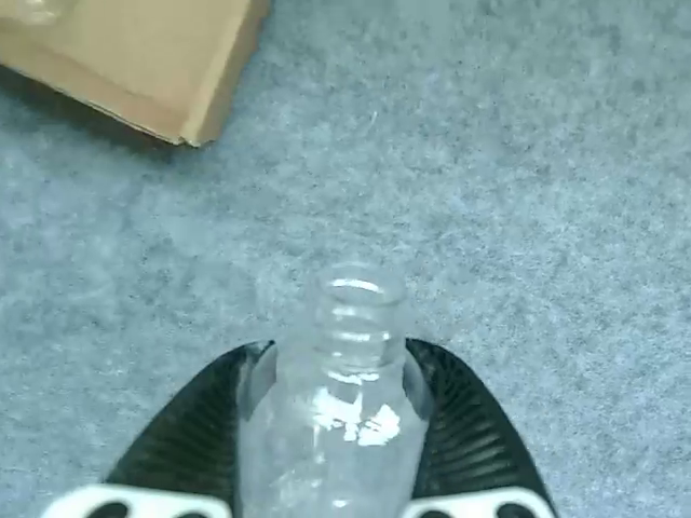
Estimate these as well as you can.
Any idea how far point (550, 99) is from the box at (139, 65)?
17.1 centimeters
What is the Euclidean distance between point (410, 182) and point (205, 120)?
9.1 centimeters
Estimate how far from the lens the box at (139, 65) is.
19.8 centimeters
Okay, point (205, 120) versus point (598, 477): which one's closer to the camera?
point (205, 120)
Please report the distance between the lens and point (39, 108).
20.4 centimeters
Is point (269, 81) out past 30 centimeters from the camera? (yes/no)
no
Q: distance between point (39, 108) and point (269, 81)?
9.7 centimeters
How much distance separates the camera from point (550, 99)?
20.8 centimeters
